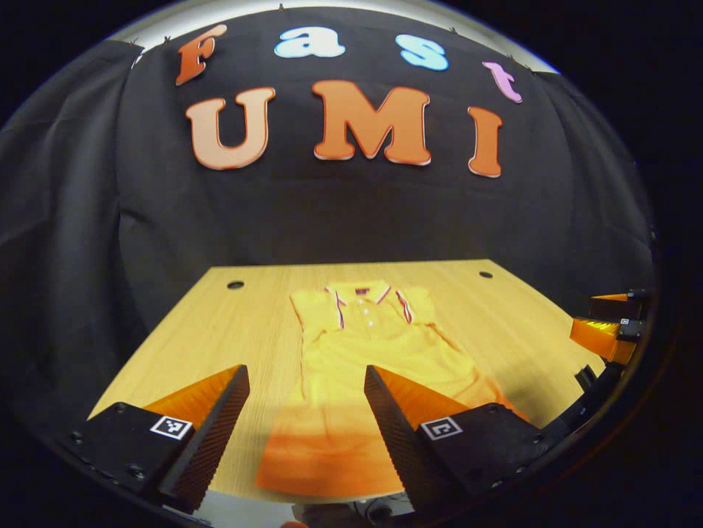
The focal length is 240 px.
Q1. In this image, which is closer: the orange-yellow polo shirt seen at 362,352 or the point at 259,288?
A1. the orange-yellow polo shirt seen at 362,352

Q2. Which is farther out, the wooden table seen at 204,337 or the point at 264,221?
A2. the point at 264,221

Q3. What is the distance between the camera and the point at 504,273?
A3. ~30.0 in

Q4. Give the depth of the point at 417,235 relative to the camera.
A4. ~32.2 in

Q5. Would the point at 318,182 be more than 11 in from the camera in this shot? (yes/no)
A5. yes

